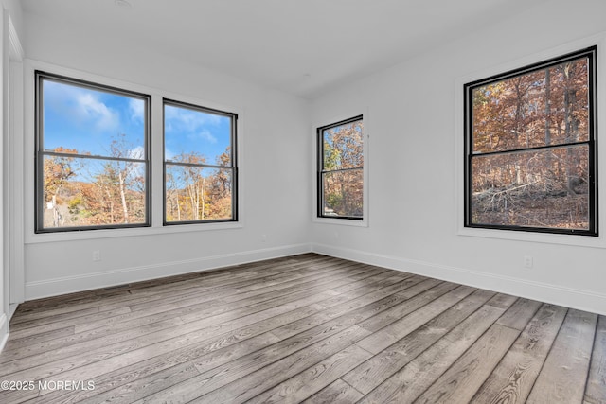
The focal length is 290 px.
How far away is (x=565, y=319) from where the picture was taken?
247 cm

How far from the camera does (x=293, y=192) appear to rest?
530 cm

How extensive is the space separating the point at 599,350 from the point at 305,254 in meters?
3.90

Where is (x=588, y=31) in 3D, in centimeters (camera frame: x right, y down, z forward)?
(260, -155, 264)

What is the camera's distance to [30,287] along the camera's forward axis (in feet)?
9.68

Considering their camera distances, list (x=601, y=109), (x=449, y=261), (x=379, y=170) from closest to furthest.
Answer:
(x=601, y=109), (x=449, y=261), (x=379, y=170)

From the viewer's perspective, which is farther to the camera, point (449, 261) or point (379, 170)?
point (379, 170)

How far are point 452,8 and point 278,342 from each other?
3500 mm

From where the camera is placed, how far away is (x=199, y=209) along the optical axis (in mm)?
4238

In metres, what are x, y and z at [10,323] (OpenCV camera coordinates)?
(-2.43, 1.01, 2.41)

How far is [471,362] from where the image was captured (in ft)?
6.06

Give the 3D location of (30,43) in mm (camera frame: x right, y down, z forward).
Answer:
(-2789, -1630, 2973)

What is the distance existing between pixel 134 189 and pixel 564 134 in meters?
4.77

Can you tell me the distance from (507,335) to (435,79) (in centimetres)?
299

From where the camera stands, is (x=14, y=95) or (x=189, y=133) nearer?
(x=14, y=95)

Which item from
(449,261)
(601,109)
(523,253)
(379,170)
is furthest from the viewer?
(379,170)

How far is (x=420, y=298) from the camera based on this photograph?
2984mm

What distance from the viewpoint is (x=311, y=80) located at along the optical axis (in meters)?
4.69

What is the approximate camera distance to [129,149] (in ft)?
11.9

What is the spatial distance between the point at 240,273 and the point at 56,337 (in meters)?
2.05

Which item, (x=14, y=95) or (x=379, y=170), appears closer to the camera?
(x=14, y=95)

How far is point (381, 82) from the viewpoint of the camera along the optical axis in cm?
433

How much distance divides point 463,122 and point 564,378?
267 centimetres
